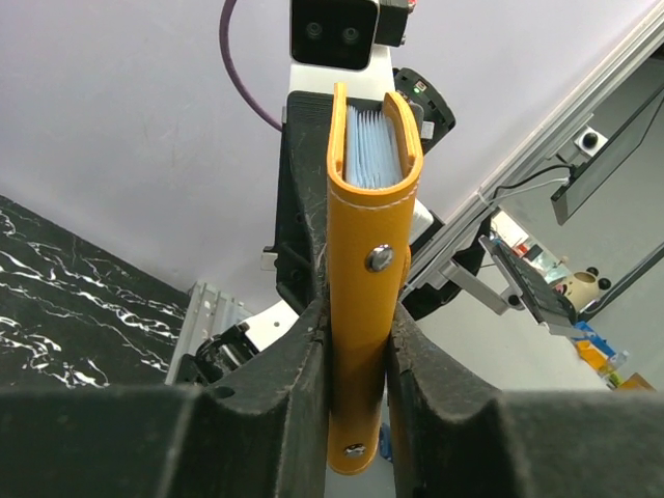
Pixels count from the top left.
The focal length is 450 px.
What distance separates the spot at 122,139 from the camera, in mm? It's roughly 696 mm from the lens.
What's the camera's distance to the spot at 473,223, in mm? Estimated at 796 mm.
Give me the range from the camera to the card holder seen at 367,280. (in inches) 3.7 in or so.
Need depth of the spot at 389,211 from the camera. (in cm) The spot at 389,211 sits about 8.4 cm away.
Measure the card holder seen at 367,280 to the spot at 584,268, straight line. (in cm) Straight line: 332.3 cm.
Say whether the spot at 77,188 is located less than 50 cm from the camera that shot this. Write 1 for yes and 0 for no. 0
